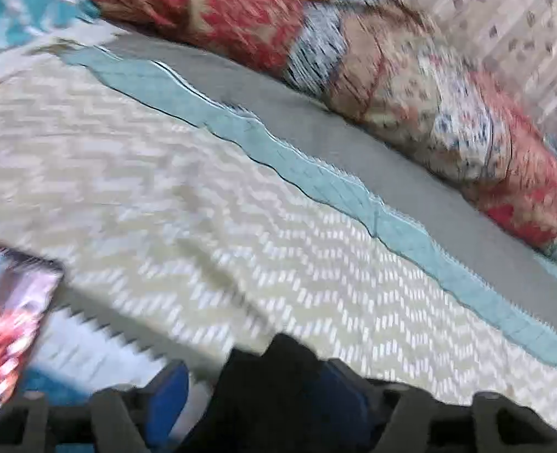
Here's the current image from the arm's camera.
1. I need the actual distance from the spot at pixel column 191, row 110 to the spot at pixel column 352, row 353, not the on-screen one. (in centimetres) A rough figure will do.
approx. 32 cm
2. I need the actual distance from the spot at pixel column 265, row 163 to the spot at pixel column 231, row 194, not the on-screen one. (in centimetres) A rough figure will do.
approx. 9 cm
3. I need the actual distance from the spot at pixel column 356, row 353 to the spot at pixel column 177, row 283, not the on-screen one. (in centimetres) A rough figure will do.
approx. 15 cm
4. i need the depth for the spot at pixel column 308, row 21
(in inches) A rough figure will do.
approx. 24 in
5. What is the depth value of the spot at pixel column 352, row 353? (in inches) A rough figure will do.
approx. 12 in
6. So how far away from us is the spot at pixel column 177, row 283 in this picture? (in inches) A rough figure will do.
approx. 11 in
